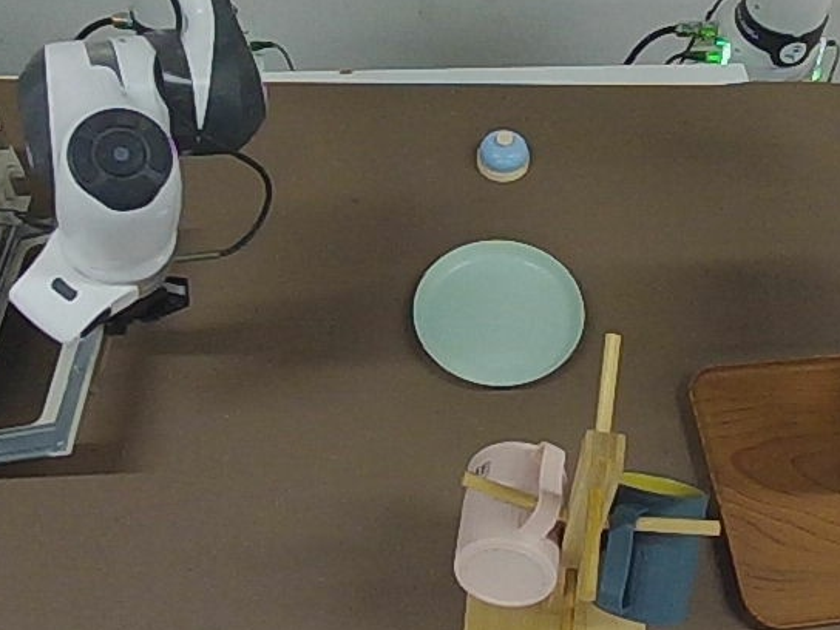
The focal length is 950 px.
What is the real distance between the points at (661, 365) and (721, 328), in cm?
8.4
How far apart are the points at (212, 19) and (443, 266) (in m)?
0.418
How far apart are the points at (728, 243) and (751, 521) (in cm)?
33.8
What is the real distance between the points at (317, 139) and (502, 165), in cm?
23.7
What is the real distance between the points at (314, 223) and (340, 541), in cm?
38.2
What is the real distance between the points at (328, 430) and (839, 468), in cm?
50.6
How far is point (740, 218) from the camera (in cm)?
112.0
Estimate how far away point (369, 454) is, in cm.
94.1
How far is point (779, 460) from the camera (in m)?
0.936
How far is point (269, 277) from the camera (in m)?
1.061
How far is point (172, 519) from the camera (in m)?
0.899
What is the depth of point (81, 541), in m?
0.884
